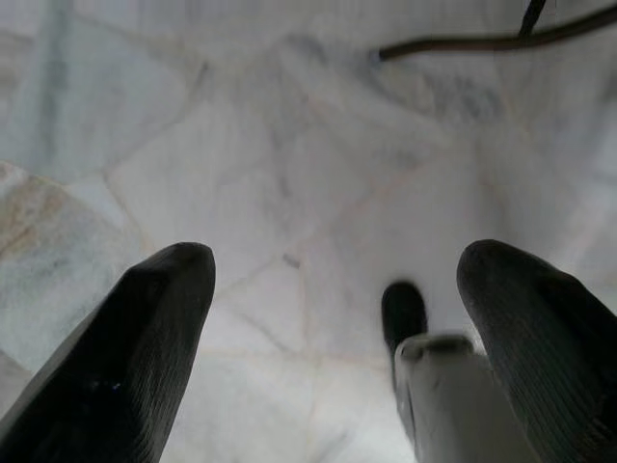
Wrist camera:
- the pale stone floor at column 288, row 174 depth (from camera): 69.1 centimeters
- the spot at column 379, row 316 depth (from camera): 66.0 centimeters
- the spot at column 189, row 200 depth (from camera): 71.2 centimeters
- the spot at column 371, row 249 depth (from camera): 66.7 centimeters
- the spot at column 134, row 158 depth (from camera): 74.0 centimeters
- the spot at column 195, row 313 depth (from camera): 8.8 centimeters
